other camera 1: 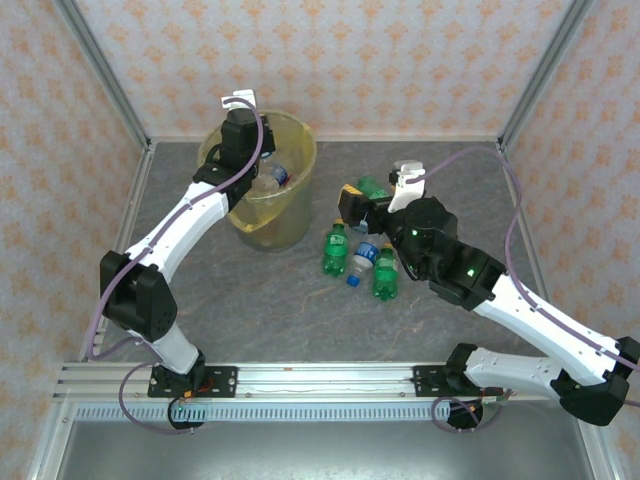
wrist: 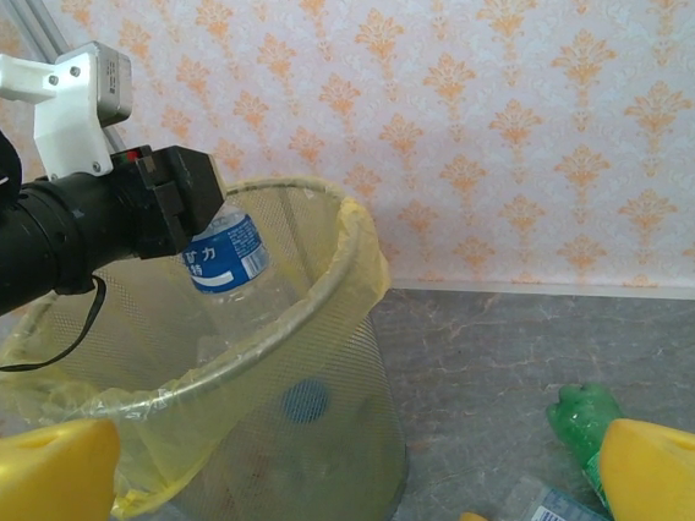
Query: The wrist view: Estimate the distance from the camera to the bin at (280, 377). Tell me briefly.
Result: 28.0 cm from the camera.
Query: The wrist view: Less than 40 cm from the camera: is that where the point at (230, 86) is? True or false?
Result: false
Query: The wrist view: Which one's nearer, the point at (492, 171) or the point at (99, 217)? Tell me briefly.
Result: Closer: the point at (99, 217)
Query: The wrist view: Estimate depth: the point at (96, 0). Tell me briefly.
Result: Its depth is about 66.3 cm.
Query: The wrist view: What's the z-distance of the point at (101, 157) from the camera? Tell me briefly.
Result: I'd say 27.8 cm.
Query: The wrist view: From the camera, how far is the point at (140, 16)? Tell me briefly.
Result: The point at (140, 16) sits about 65.2 cm away.
